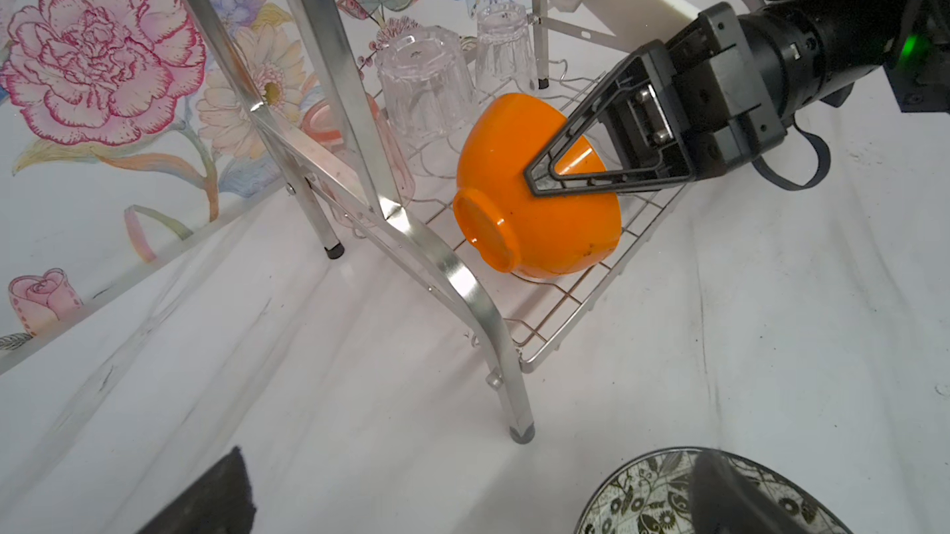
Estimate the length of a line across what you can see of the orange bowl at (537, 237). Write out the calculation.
Real size ≈ 10.1 cm
Edges: (478, 121), (577, 271)
Size in pixels = √((577 - 478)² + (271 - 121)²) = 180 px
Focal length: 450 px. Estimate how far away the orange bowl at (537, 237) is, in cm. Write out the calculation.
Depth = focal length · real size / size in pixels = 450 · 10.1 / 180 = 25.2 cm
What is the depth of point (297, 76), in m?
0.52
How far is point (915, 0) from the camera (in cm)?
21.0
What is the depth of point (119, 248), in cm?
45.5
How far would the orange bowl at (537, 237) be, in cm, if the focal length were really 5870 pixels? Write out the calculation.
Depth = focal length · real size / size in pixels = 5870 · 10.1 / 180 = 329.4 cm
